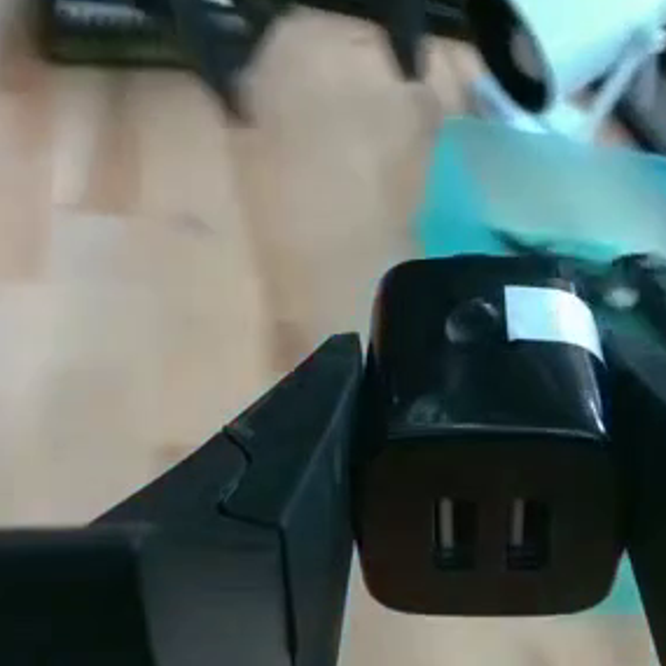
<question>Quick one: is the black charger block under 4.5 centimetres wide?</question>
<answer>yes</answer>
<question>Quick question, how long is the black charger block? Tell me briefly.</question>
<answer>Roughly 4.6 centimetres.</answer>
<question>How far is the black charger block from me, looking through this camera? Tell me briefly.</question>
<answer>8.4 centimetres from the camera.</answer>
